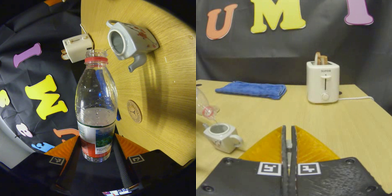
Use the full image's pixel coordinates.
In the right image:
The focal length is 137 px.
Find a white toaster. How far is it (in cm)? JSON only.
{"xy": [323, 81], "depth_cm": 51.1}
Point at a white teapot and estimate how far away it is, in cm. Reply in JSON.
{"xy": [223, 136], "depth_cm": 22.4}
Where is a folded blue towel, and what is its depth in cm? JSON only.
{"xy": [251, 89], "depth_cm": 68.5}
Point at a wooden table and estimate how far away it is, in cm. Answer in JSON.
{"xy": [355, 132], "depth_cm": 31.3}
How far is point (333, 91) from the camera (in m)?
0.517
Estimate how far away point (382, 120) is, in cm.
34.3
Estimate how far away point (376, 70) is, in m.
0.657
